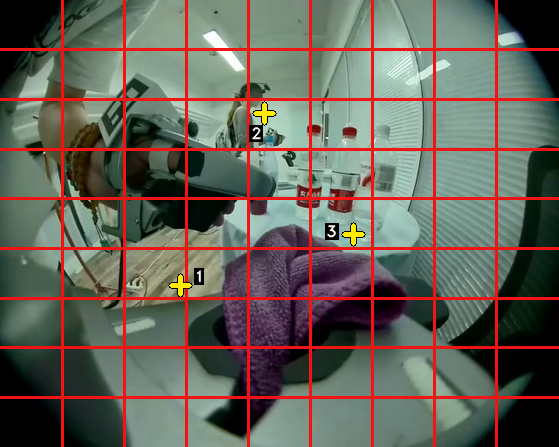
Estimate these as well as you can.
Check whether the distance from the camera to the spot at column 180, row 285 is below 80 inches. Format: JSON {"value": true}
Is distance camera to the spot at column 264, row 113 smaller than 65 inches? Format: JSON {"value": false}
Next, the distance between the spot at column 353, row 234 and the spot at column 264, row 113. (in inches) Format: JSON {"value_in": 176.4}
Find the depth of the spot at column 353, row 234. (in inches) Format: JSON {"value_in": 10.9}
